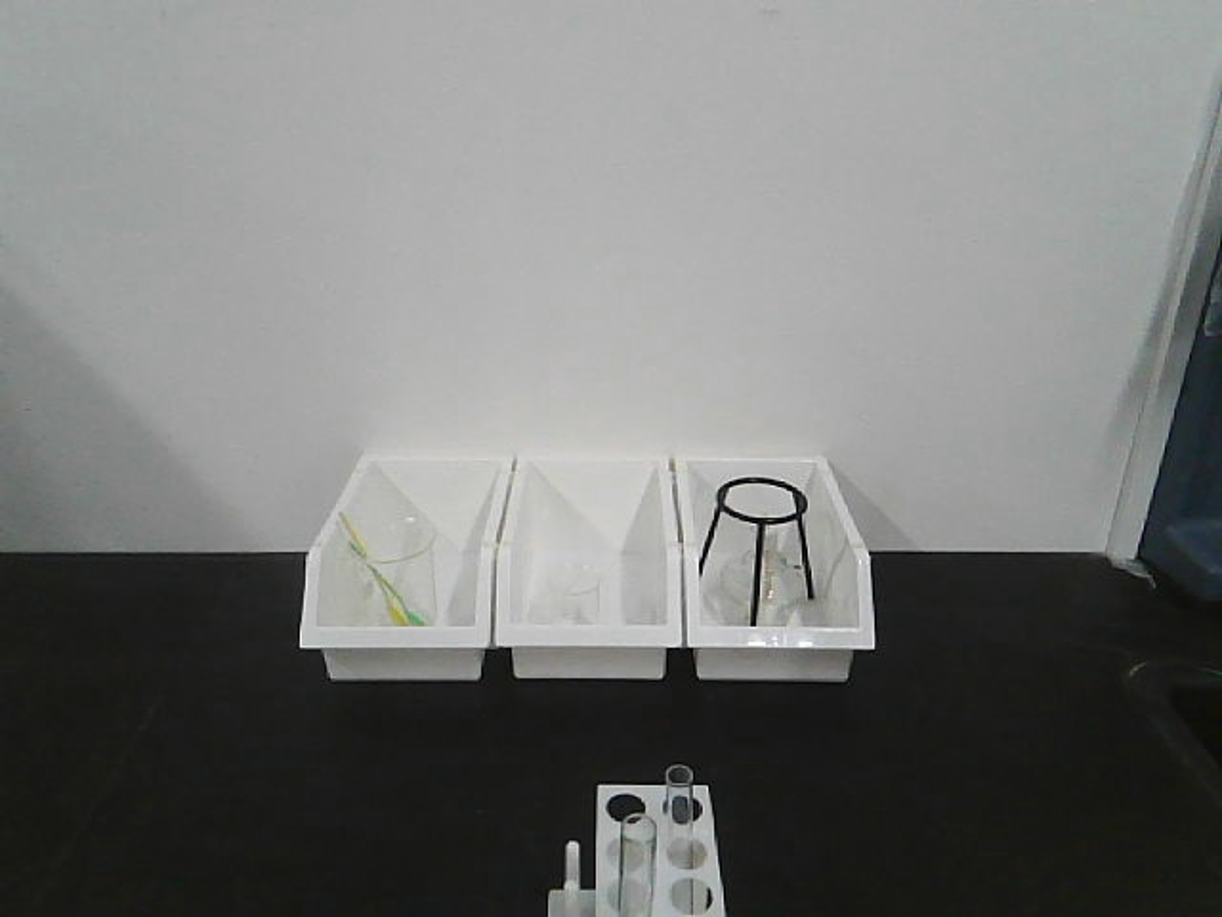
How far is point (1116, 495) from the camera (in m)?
0.967
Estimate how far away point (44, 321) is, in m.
0.896
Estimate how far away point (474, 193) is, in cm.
85.1
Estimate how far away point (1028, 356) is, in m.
0.920
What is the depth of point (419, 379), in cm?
92.2
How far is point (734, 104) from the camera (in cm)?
82.2
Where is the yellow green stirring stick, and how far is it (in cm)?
(400, 608), 86.7 cm
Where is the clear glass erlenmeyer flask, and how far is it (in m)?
(764, 587), 0.870 m
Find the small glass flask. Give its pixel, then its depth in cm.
(573, 600), 89.7 cm
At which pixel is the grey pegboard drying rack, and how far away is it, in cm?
(1182, 545), 92.4 cm
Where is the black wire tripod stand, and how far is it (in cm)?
(724, 511), 95.5 cm
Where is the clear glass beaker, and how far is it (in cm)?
(405, 545), 97.1 cm
